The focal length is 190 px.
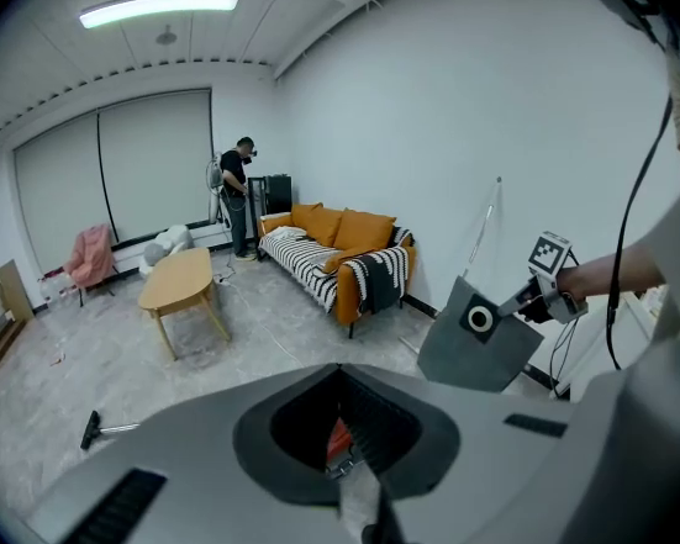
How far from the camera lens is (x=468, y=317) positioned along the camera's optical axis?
415 millimetres

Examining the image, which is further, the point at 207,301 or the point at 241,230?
the point at 241,230

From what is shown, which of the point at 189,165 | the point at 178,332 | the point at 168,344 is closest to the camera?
the point at 168,344

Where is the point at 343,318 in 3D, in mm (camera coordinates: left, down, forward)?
(-24, 291, 1135)

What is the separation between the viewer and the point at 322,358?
3.583ft

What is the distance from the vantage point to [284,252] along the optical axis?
1689 mm

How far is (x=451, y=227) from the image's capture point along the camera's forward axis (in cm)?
113.2

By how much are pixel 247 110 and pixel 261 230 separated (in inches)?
77.95

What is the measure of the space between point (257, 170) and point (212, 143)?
79.8 centimetres

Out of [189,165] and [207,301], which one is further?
[189,165]

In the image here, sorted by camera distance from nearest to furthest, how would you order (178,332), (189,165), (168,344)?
1. (168,344)
2. (178,332)
3. (189,165)

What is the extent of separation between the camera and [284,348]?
114.2cm

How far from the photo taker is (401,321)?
1410 millimetres

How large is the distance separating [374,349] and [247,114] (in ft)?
11.31

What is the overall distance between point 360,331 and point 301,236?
1207 millimetres

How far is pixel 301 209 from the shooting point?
2.12 m

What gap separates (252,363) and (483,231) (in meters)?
1.57

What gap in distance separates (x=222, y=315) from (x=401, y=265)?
1.46 m

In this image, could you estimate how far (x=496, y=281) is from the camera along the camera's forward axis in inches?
38.36

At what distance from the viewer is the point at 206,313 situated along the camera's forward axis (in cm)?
137.8

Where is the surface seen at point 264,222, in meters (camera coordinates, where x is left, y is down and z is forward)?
(0.866, -0.574, 2.028)

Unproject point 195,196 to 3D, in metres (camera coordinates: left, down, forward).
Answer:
(2.242, -1.191, 2.361)

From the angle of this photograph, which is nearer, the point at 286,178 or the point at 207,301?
the point at 207,301
